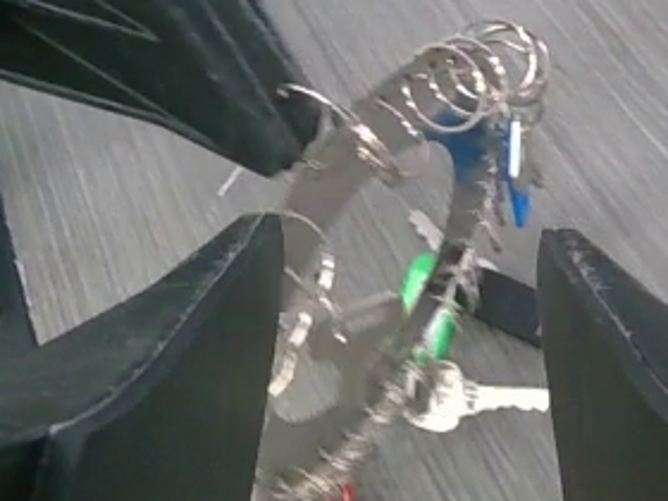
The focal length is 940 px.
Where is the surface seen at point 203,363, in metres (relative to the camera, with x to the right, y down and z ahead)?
(-0.014, 0.012, 0.106)

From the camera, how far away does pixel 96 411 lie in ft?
0.264

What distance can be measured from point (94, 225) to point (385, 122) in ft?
0.764

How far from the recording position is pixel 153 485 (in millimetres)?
88

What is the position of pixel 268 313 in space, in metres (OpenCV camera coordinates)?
(-0.010, 0.009, 0.146)

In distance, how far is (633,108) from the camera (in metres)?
0.378

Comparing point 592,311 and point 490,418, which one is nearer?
point 592,311

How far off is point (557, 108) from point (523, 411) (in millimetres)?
131

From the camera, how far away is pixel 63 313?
0.398 meters

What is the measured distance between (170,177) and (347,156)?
0.732 feet

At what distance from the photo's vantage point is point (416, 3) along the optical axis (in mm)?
430

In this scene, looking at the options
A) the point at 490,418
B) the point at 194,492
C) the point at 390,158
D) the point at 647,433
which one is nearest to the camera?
the point at 647,433

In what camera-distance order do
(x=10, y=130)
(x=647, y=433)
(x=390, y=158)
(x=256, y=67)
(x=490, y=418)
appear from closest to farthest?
(x=647, y=433) → (x=256, y=67) → (x=390, y=158) → (x=490, y=418) → (x=10, y=130)

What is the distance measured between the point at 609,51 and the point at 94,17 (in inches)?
10.68

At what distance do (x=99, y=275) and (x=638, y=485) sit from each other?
341 mm

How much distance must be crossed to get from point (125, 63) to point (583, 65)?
253 mm

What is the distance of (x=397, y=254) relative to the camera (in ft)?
1.223

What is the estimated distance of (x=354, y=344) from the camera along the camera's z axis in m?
0.223

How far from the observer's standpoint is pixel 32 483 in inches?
2.45

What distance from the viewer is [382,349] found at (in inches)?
9.03

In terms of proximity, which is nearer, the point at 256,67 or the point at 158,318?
the point at 158,318

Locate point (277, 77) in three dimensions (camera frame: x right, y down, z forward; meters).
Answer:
(-0.011, -0.035, 0.190)

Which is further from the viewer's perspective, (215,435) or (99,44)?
(99,44)
